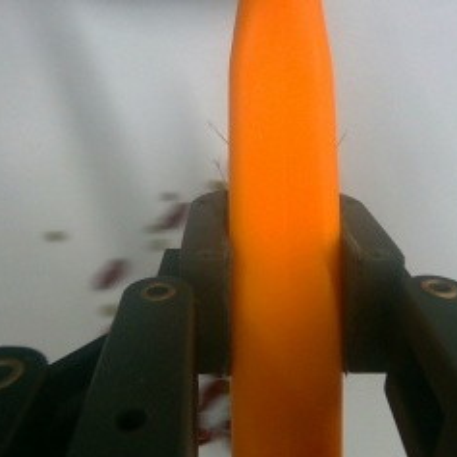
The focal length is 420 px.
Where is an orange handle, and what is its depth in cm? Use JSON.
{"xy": [284, 188], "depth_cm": 6.8}
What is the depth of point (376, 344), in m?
0.070
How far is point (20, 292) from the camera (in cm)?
17.1
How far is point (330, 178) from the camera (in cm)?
6.9
